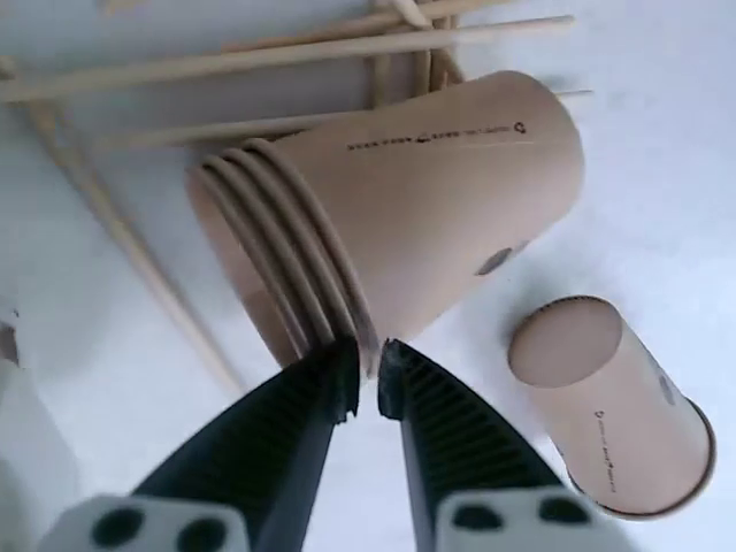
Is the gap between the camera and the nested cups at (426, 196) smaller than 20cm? yes
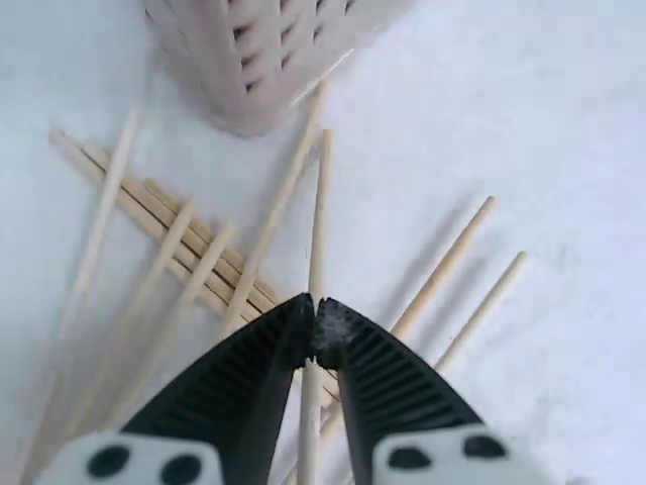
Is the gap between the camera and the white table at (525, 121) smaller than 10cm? no
